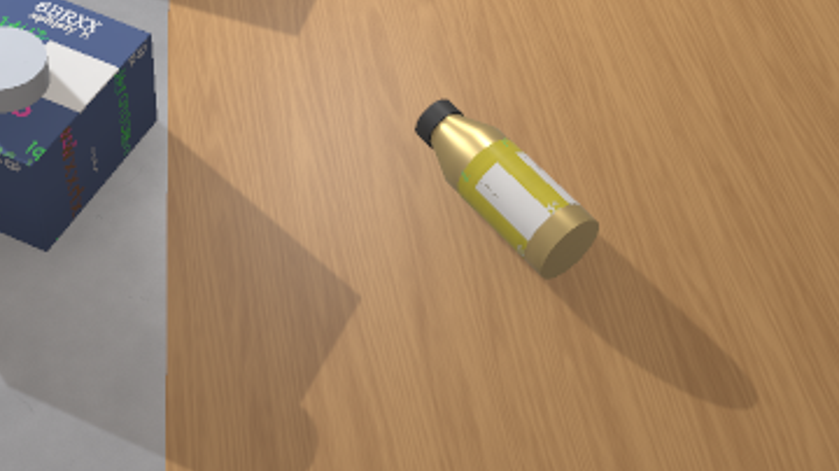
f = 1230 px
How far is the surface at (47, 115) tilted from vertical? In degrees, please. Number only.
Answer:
90
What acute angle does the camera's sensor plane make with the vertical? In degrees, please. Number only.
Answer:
50
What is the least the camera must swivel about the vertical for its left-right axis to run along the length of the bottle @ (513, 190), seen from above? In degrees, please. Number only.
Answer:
51
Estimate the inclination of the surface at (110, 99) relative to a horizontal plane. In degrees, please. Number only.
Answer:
89
